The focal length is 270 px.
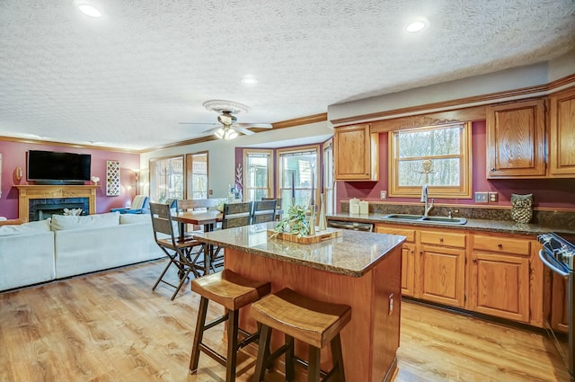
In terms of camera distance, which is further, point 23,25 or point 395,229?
point 395,229

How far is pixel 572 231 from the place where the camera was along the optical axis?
7.48 ft

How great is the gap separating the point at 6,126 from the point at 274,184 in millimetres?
5210

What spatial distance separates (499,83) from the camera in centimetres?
270

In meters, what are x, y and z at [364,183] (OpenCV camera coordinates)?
(1.10, -0.10, 3.88)

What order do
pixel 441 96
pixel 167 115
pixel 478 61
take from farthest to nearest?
pixel 167 115 > pixel 441 96 > pixel 478 61

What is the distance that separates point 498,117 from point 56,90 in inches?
196

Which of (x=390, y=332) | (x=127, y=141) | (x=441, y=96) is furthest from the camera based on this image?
(x=127, y=141)

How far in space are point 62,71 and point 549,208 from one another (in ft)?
16.6

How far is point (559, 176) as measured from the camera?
2422 mm

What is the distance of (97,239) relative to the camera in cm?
381

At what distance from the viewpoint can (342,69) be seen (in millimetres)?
2703

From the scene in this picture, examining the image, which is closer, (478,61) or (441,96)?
(478,61)

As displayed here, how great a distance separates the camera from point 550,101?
2.49m

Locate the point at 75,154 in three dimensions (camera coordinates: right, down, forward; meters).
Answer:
(-5.71, -0.99, 7.28)

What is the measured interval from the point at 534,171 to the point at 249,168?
4646 mm

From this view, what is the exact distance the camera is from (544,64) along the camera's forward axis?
2.50 meters

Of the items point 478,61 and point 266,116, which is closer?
point 478,61

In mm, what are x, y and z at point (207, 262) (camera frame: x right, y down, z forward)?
(-979, 875, 3301)

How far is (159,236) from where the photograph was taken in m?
4.60

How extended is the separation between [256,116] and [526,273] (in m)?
3.94

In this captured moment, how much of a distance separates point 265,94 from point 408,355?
3.09 m

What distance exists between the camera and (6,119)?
4.66 metres
